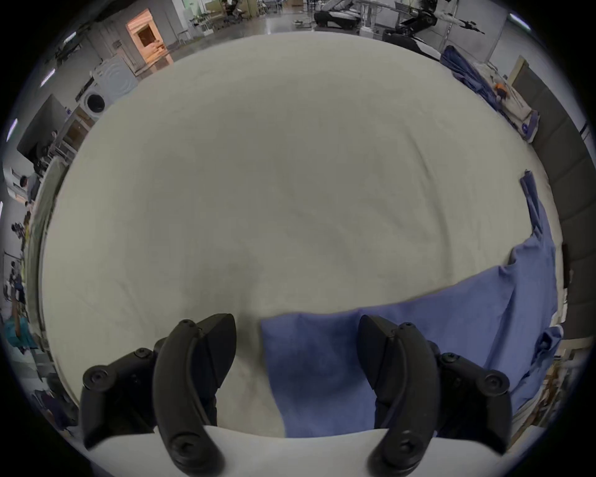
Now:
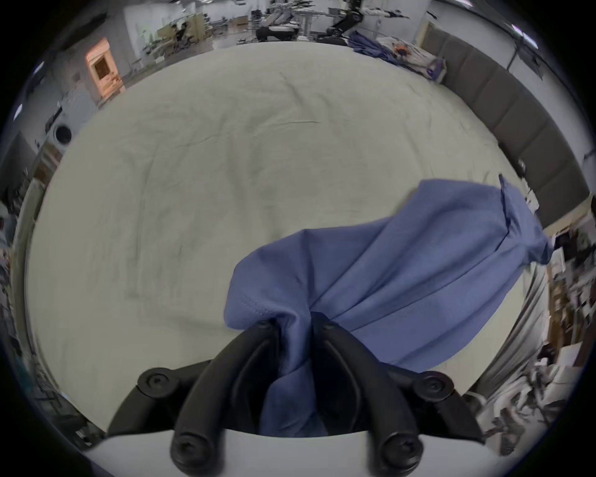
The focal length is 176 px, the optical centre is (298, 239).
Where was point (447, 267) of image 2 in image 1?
out of view
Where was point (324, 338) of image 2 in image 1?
on the gripper
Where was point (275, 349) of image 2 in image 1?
on the gripper
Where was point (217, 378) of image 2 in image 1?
on the gripper
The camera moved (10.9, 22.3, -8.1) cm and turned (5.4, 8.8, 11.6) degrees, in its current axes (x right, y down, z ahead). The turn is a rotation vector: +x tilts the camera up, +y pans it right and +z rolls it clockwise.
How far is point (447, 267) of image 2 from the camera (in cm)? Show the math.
Same point in image 1: out of view, so can't triangulate
Depth by eye ~ 11.4 cm
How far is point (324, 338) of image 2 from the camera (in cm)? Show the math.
Same point in image 1: it moves with the camera, so can't triangulate
Depth by eye ~ 7.3 cm
